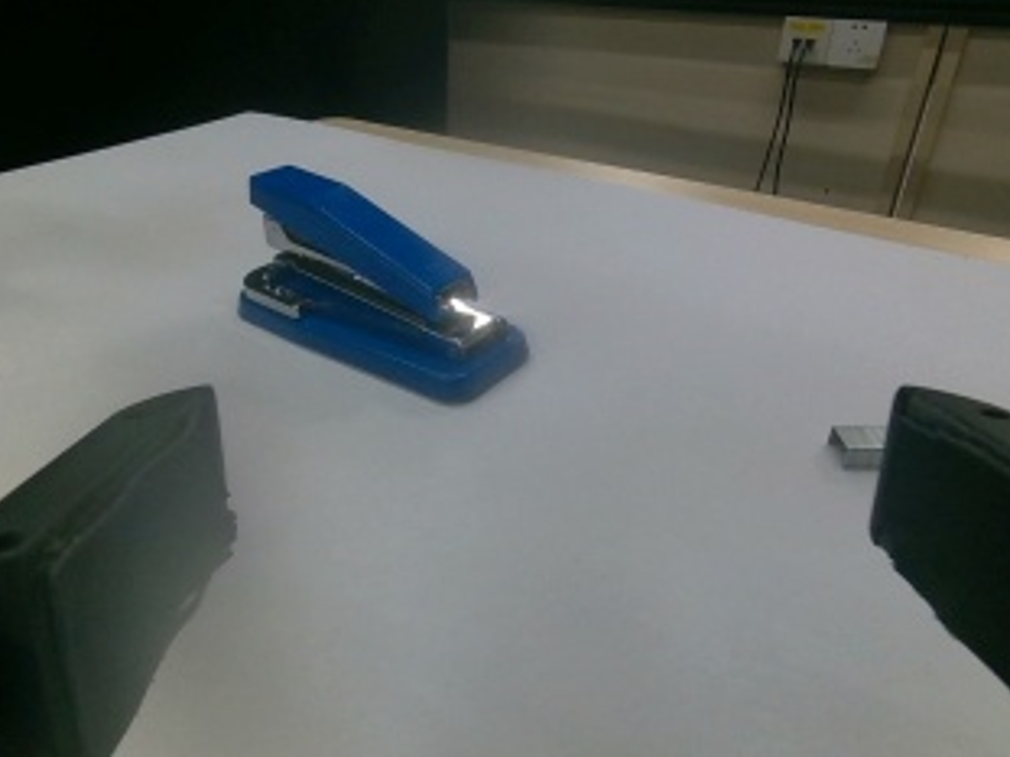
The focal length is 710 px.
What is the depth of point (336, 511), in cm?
21.2
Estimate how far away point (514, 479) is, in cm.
22.2
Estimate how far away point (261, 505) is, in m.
0.215
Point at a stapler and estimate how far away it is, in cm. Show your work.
Pixel: (362, 294)
Edges: (348, 361), (404, 229)
Span in pixels = √((404 − 348)² + (361 − 229)²) = 143 px
Actual span ≈ 5.6 cm
Depth = focal length × actual span / span in pixels = 710 × 5.6 / 143 = 27.8 cm
